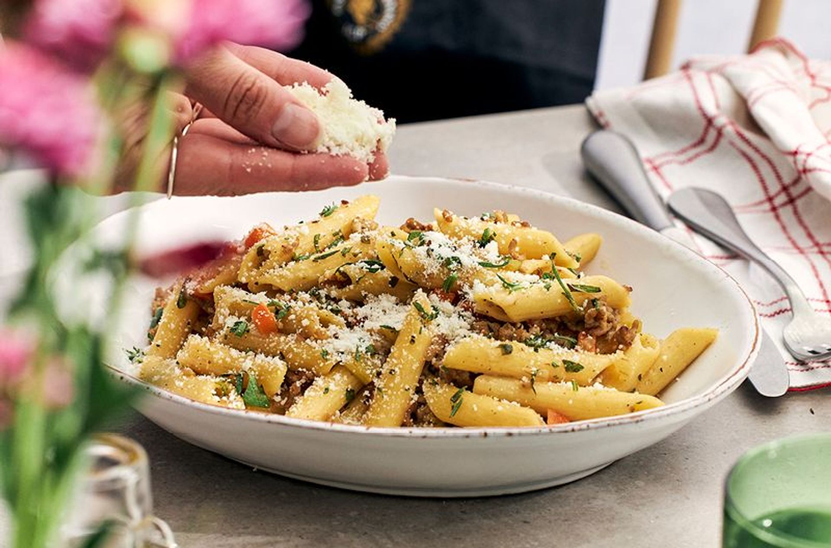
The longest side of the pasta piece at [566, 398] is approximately 6 cm.
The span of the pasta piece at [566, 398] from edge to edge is 1 cm.
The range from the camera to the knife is 75 cm.
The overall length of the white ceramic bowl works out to 21 cm.
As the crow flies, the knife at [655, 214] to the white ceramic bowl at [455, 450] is 29 cm.
